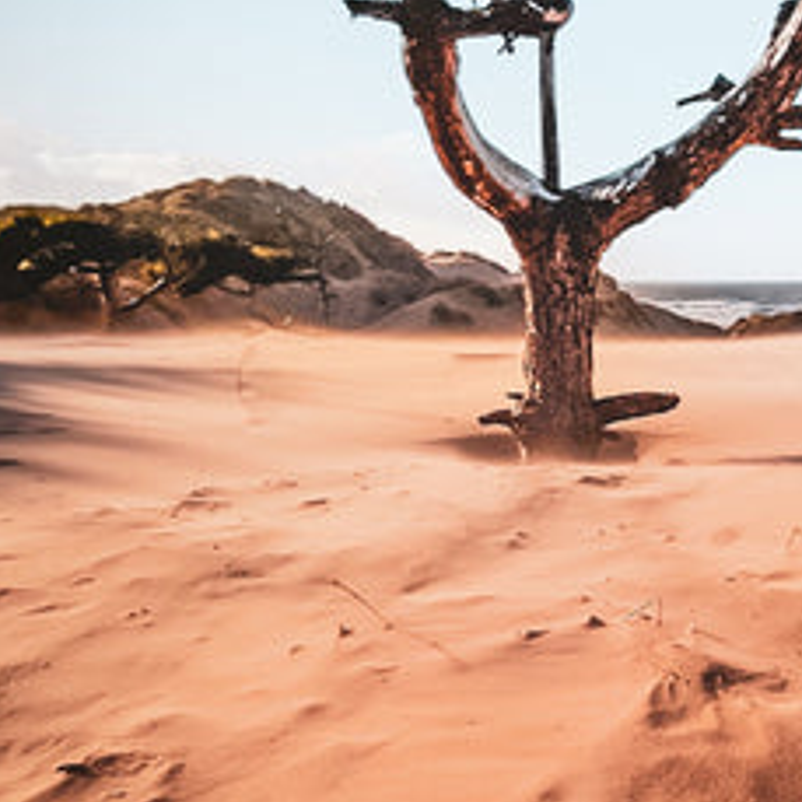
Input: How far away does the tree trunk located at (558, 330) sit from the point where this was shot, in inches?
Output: It's about 138.7 inches away.
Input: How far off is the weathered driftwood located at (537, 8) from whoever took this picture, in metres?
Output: 3.661 metres.
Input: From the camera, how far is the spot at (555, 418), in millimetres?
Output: 3503 millimetres, roughly.
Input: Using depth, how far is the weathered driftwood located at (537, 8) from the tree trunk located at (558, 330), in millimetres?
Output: They're about 1008 millimetres apart.
